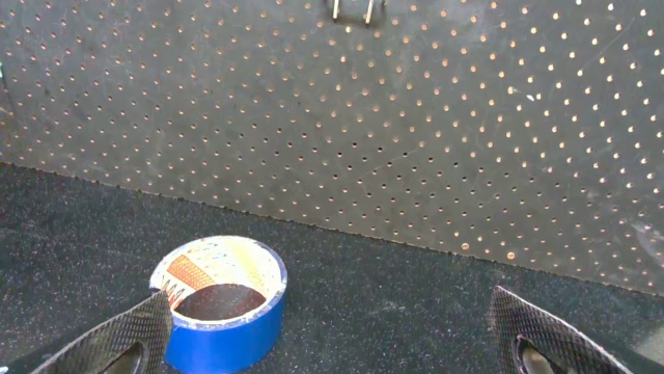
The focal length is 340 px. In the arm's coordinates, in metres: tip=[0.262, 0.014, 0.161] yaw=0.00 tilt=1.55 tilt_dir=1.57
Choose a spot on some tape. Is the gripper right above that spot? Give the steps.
Tape: pixel (221, 296)
Going straight down, the gripper lands: below the picture
Error right in the picture: about -0.069 m
Error up in the picture: about 0.130 m
Picture right, in the arm's axes = (cos(yaw), sin(yaw)) = (cos(0.00), sin(0.00)) = (1.000, 0.000)
Picture up, in the arm's axes = (-sin(yaw), cos(yaw)) = (0.000, 1.000)
Move = error right * picture right + error up * picture up = -0.069 * (1.000, 0.000) + 0.130 * (0.000, 1.000) = (-0.069, 0.130) m
Goal = tip + move = (0.262, 0.014) + (-0.069, 0.130) = (0.193, 0.144) m
Distance to move = sqrt((-0.069)^2 + 0.130^2) = 0.147 m
Lined up (within 0.02 m)? 0.147 >= 0.02, so no
